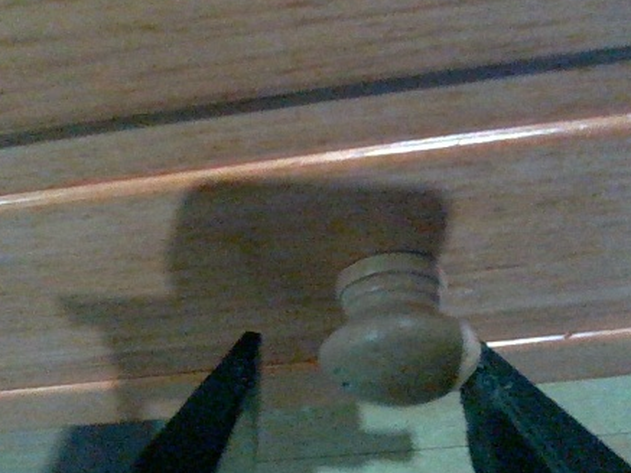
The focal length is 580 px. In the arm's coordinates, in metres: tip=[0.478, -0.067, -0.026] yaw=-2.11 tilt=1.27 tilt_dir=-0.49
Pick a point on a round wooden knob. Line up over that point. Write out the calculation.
Round wooden knob: pixel (397, 342)
Where the gripper would land: (353, 355)
Offset right in the image ≈ 0.008 m
Offset up in the image ≈ -0.011 m, after correcting for the viewing angle (in raw pixels, the point is above the landing spot)
Image right, in the arm's axes = (cos(yaw), sin(yaw)) = (cos(-2.11), sin(-2.11)) = (-0.513, -0.858)
Image up, in the arm's axes = (-sin(yaw), cos(yaw)) = (0.858, -0.513)
Move = offset right · image right + offset up · image up = 0.008 · (-0.513, -0.858) + (-0.011) · (0.858, -0.513) = (-0.014, -0.001) m
New position = tip + move = (0.478, -0.067) + (-0.014, -0.001) = (0.464, -0.068) m
Distance to move = √((-0.014)² + (-0.001)²) = 0.014 m
Lined up before the move (within 0.02 m)? 0.014 < 0.02, so yes
